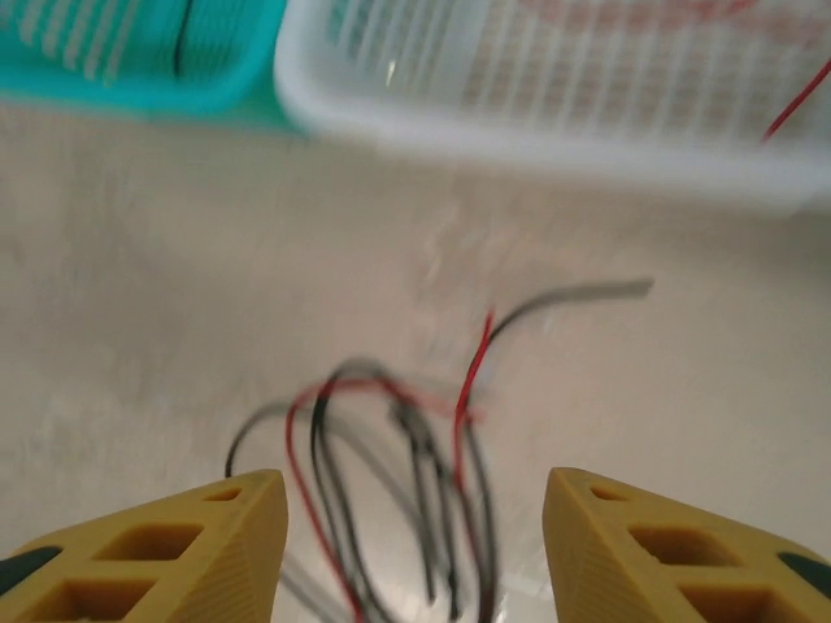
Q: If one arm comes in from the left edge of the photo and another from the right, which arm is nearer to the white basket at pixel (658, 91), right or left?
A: right
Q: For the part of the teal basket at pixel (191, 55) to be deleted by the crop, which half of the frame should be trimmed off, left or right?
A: left
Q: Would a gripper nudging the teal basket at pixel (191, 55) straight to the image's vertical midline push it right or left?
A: right
